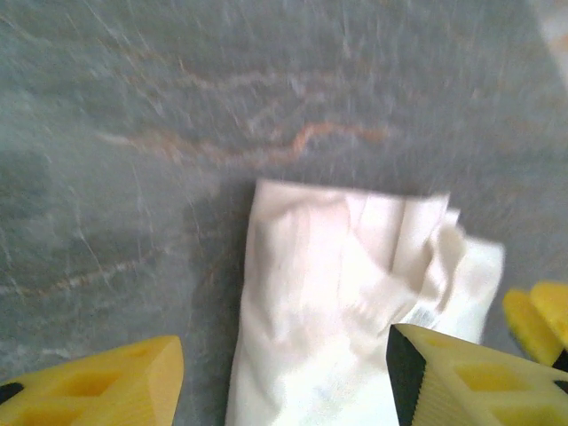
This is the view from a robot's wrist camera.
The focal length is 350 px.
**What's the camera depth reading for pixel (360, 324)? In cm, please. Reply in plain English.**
17.4 cm from the camera.

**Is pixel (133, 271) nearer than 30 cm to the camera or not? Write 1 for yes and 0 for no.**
1

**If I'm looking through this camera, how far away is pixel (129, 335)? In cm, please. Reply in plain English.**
Looks like 13.7 cm.

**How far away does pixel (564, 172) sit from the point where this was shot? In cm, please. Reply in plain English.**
I'd say 51.7 cm.

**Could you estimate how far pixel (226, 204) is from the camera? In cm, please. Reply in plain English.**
16.1 cm, roughly.

